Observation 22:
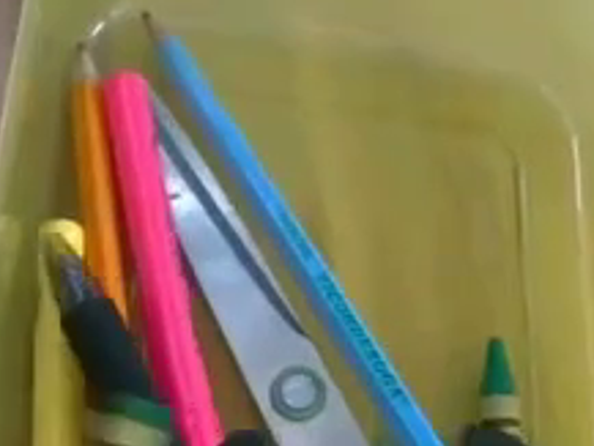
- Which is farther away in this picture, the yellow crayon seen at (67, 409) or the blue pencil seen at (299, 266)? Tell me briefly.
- The blue pencil, by depth.
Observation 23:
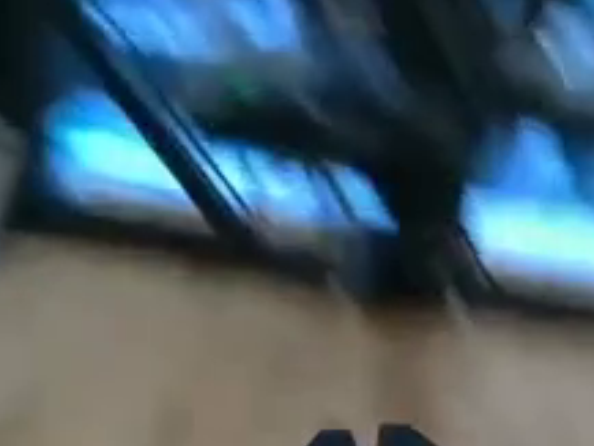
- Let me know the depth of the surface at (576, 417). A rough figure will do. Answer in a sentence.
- It's about 61 centimeters away.
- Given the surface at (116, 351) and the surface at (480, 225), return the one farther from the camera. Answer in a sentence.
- The surface at (480, 225) lies farther out.
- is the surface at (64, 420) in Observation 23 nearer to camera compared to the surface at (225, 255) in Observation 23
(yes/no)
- yes
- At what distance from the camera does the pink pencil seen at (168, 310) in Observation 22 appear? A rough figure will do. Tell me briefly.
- About 17 centimeters.
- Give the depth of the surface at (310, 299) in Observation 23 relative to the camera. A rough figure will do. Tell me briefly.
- 73 centimeters from the camera.
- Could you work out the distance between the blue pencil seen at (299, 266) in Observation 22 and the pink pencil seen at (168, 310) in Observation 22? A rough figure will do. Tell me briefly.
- 3 centimeters or so.
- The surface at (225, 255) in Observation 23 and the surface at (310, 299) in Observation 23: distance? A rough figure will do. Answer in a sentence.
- I get 10 centimeters.
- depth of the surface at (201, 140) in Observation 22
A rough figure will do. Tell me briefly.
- 20 centimeters, roughly.
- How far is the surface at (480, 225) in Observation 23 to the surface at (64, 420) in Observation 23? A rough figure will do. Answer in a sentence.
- It's about 39 centimeters.
